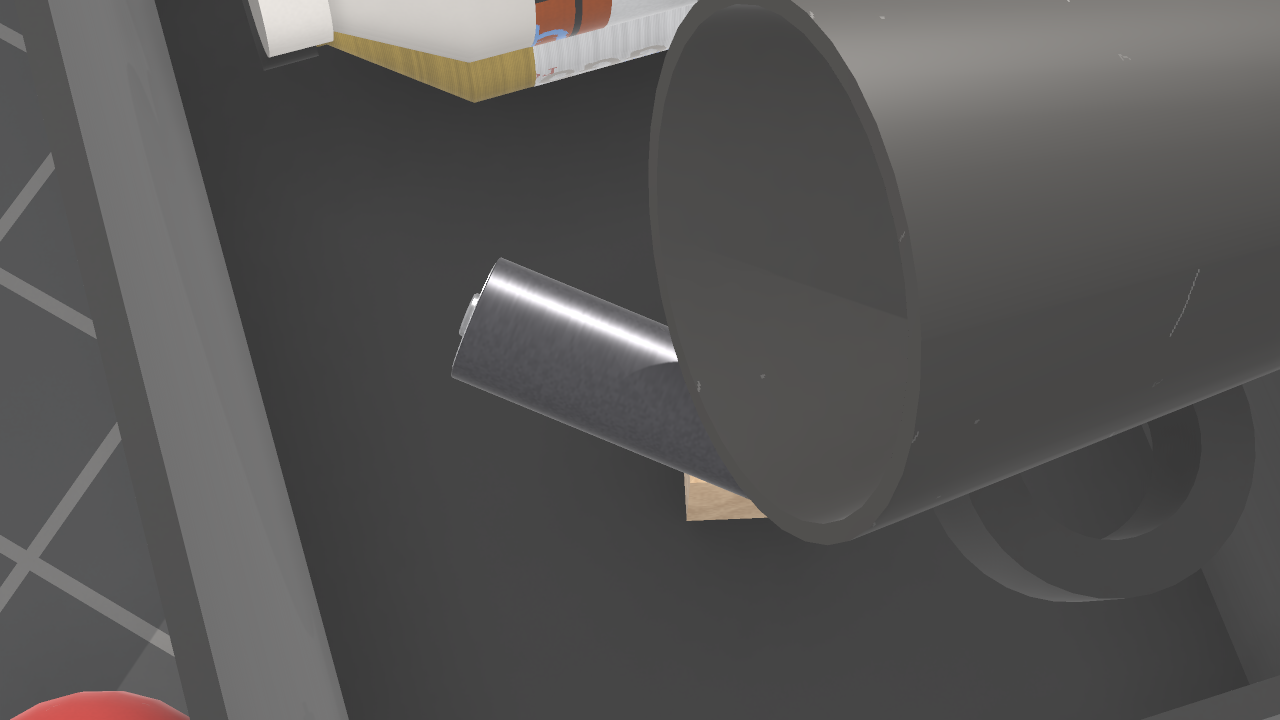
Input: farther from camera: pixel (x=1083, y=120) or pixel (x=1094, y=603)? Tell me briefly.
Output: As for pixel (x=1083, y=120) and pixel (x=1094, y=603), the farther away is pixel (x=1094, y=603).
Input: whats closer to the camera pixel (x=1266, y=570) or pixel (x=964, y=15)
Tell me briefly.
Output: Between pixel (x=1266, y=570) and pixel (x=964, y=15), the one more in the foreground is pixel (x=964, y=15).
Input: Estimate the distance that separates pixel (x=1094, y=603) and pixel (x=1266, y=570). A rough figure will do. Tell me briefly.
Output: distance from pixel (x=1094, y=603) to pixel (x=1266, y=570) is roughly 5 cm
Input: What's the 3D distance pixel (x=497, y=485) to pixel (x=441, y=185)? A rough figure will do. Tell me briefly.
Output: The distance of pixel (x=497, y=485) from pixel (x=441, y=185) is about 8 cm.
Input: the camera and pixel (x=441, y=185) less than 40 cm apart?
Output: no
Input: Let me know whether pixel (x=497, y=485) is farther from the camera than 110 cm.
Output: no
Input: What's the z-distance of pixel (x=637, y=258) from the camera? A rough figure will do. Tell me briefly.
Output: The estimated depth of pixel (x=637, y=258) from the camera is 52 cm.
Input: If I drew a straight line from pixel (x=637, y=258) to pixel (x=964, y=15), how long would it be? A rough figure will do. Tell me briefly.
Output: The direct distance between pixel (x=637, y=258) and pixel (x=964, y=15) works out to 23 cm.
